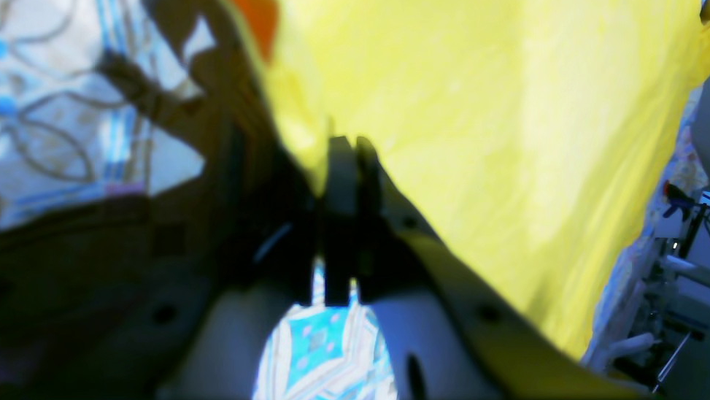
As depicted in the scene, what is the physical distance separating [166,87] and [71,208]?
1.25 inches

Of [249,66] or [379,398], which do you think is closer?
[249,66]

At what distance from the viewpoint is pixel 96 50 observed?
0.240 ft

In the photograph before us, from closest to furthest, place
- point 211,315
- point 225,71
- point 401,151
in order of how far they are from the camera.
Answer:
point 211,315 → point 225,71 → point 401,151

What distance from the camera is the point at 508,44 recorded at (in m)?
0.18

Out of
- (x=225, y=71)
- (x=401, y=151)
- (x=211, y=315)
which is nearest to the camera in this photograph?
(x=211, y=315)

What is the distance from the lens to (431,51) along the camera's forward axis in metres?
0.14

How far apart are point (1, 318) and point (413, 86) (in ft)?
0.43

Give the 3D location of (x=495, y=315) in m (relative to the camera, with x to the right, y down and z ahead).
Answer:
(0.023, 0.019, 0.067)

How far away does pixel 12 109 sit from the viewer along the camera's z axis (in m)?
0.07

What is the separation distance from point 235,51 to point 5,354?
79mm

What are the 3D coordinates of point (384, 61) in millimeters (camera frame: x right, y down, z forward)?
(9, -45, 128)

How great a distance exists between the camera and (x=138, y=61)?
0.08 metres

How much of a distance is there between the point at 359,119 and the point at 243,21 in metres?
0.05

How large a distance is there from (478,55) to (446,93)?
0.079 ft

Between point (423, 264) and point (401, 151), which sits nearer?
point (423, 264)

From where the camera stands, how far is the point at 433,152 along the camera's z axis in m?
0.17

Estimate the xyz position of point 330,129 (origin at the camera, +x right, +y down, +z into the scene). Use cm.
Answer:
(-0.7, -2.1, 11.8)

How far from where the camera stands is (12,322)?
7.6 cm

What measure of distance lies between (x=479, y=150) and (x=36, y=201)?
0.17 m

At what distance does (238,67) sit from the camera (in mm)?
91

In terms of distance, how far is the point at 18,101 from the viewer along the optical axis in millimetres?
67

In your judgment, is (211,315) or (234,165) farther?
(234,165)
